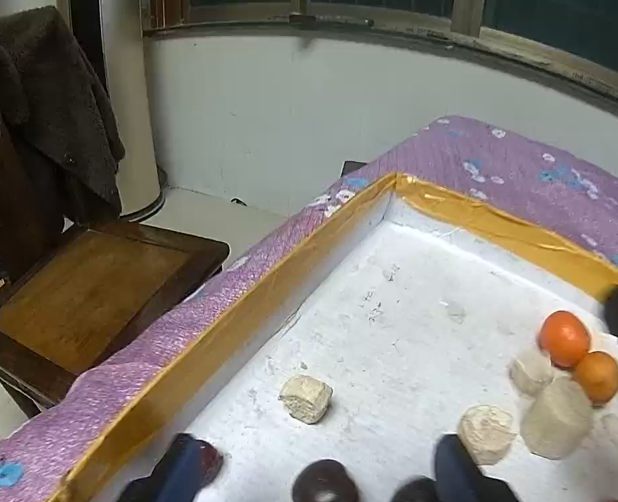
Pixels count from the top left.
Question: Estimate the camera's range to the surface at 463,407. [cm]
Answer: 17.9 centimetres.

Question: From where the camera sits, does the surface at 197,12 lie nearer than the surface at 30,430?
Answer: No.

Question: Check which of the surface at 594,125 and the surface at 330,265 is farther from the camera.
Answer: The surface at 594,125.

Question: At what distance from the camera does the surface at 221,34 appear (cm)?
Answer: 142.8 centimetres.

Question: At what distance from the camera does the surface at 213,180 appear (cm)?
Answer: 183.6 centimetres.

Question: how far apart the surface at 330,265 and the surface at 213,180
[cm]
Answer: 168.6 centimetres.

